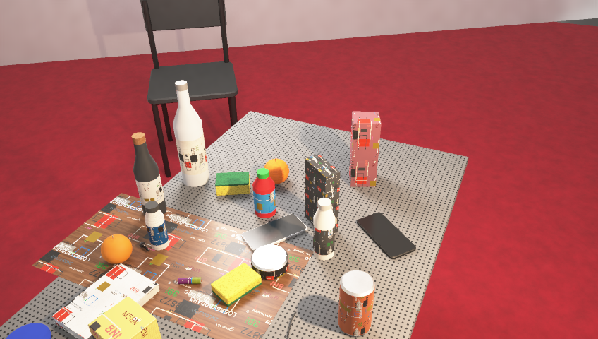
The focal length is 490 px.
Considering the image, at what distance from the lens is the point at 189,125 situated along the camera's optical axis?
1.29m

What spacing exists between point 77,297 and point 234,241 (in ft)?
1.19

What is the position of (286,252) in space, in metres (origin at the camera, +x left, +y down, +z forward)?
(0.028, 0.189, 1.127)

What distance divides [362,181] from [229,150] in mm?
445

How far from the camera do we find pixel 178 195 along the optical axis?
4.482 ft

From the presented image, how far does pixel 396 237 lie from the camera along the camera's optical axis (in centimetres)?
119.8

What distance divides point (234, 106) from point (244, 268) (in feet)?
4.89

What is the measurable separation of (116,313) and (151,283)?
0.29m

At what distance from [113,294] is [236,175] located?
467mm

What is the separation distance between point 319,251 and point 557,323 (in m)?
1.19

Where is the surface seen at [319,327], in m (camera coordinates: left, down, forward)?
(-0.042, 0.317, 0.994)

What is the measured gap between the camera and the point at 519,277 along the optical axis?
2.00 meters

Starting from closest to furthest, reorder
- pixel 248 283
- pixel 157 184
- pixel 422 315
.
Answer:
pixel 248 283, pixel 157 184, pixel 422 315

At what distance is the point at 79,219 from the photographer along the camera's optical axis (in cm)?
235.4

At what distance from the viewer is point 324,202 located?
108.4 cm

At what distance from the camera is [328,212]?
42.79 inches

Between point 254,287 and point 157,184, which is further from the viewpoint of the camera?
point 157,184

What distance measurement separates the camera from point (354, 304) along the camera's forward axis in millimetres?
919

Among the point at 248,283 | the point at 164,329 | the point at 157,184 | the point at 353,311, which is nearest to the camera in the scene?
the point at 353,311

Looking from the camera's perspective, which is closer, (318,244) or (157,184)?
(318,244)

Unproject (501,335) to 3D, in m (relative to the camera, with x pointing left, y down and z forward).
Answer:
(-0.729, 0.597, 1.776)

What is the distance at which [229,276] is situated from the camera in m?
1.08
